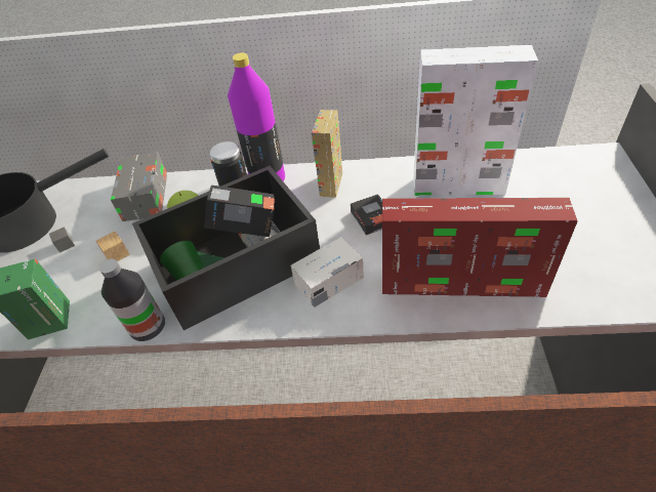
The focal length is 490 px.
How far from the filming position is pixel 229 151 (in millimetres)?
1040

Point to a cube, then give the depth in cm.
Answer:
[62, 239], 107.0 cm

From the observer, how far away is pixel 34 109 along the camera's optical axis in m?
1.50

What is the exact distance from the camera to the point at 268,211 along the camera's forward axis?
912 mm

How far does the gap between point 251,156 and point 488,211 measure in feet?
1.81

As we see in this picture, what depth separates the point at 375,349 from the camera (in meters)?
1.81

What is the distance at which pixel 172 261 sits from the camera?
92.0 cm

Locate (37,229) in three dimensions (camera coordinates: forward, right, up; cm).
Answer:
(110.7, -65.6, 3.8)

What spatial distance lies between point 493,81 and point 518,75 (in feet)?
0.14

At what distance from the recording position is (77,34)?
1.33 meters

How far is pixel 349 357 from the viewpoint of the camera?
179.6 centimetres

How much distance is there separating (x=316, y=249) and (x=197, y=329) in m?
0.27

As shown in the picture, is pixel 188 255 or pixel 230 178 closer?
pixel 188 255

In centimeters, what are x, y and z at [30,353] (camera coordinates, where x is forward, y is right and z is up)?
(92.8, -56.4, -20.3)

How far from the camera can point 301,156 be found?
163.2 centimetres

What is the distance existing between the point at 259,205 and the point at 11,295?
0.46m

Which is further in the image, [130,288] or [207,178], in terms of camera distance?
[207,178]

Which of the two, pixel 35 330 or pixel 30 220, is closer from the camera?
pixel 35 330

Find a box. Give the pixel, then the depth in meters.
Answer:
(32, 299), 0.867 meters
